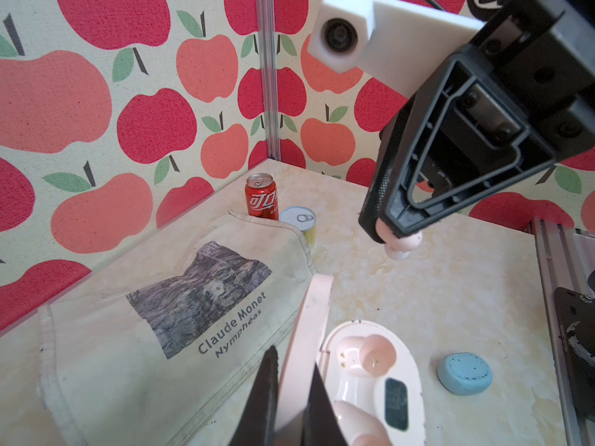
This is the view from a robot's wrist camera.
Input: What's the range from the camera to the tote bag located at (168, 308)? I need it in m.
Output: 0.315 metres
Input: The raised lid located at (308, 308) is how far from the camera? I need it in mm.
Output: 90 millimetres
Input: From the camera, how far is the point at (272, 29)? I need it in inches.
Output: 27.3 inches
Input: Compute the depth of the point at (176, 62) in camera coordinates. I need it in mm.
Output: 538 millimetres
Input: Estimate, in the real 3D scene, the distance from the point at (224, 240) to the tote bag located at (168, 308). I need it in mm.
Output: 172 millimetres
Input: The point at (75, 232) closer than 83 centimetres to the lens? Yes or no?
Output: Yes
